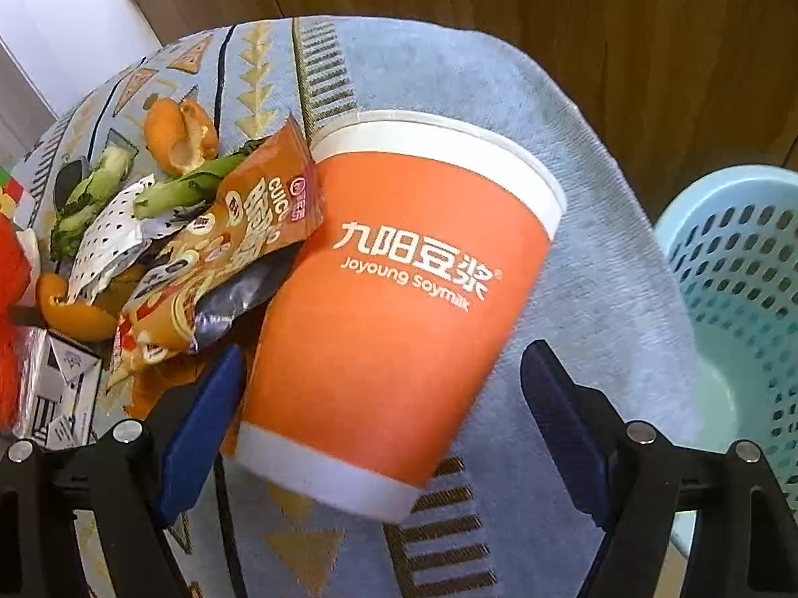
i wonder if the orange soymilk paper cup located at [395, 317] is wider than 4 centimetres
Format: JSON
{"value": true}
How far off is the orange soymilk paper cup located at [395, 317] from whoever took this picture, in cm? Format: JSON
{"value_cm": 10.0}
